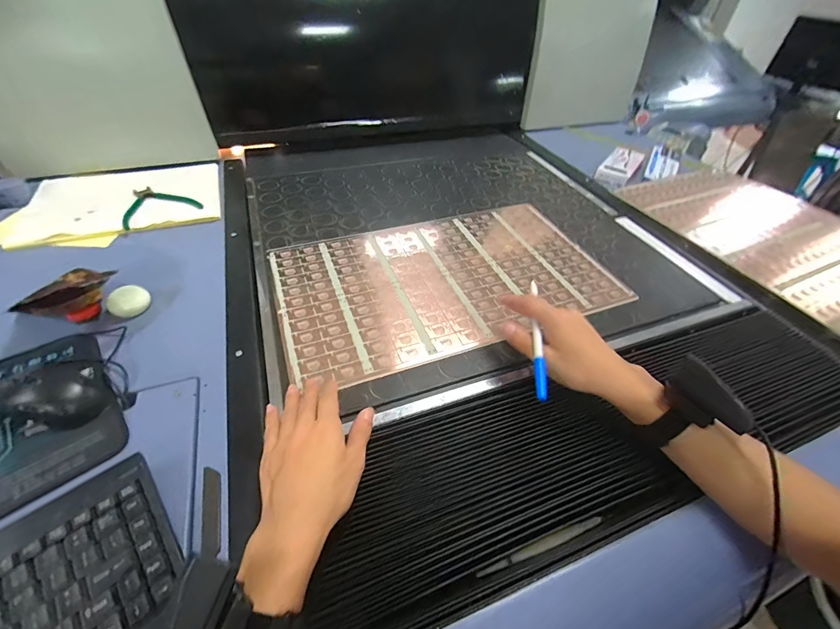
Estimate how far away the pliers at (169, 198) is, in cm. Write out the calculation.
Edges: (122, 227), (202, 203)
Physical size parallel to the image plane ≈ 15.5 cm
Size in pixels = √((202 − 122)² + (227 − 203)²) = 84 px
Focal length ≈ 370 px
Distance = focal length × physical size ÷ size in pixels = 370 × 15.5 ÷ 84 = 68.3 cm
